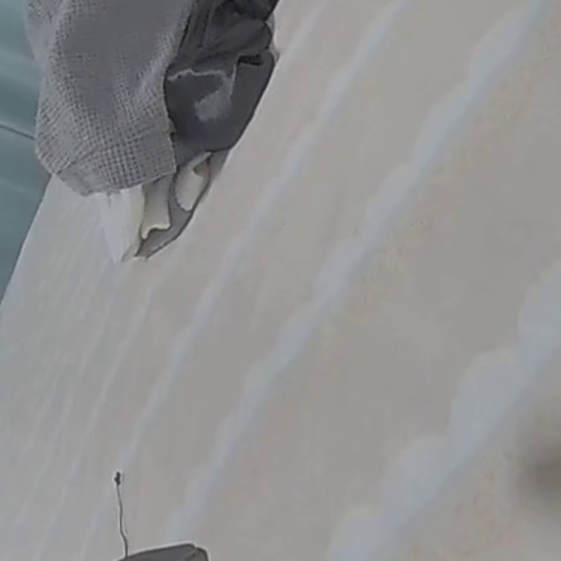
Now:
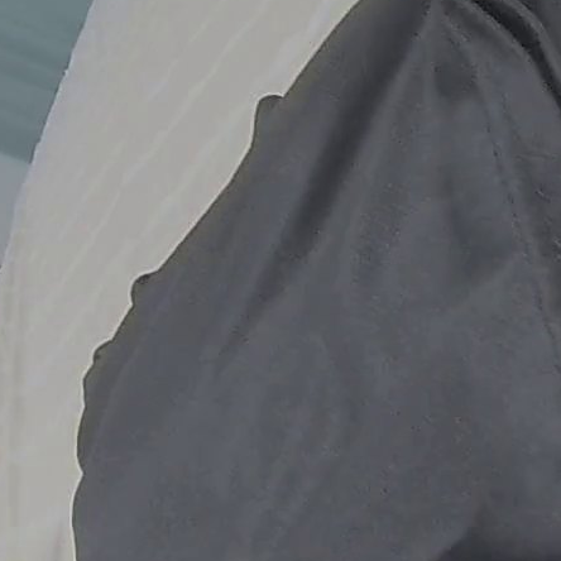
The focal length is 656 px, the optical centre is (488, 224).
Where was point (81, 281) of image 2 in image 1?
out of view
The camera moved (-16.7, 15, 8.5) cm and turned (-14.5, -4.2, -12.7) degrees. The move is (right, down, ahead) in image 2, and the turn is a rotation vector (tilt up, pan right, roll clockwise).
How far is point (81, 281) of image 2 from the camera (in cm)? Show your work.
In image 1: out of view, so can't triangulate
Depth by eye ≈ 49.4 cm
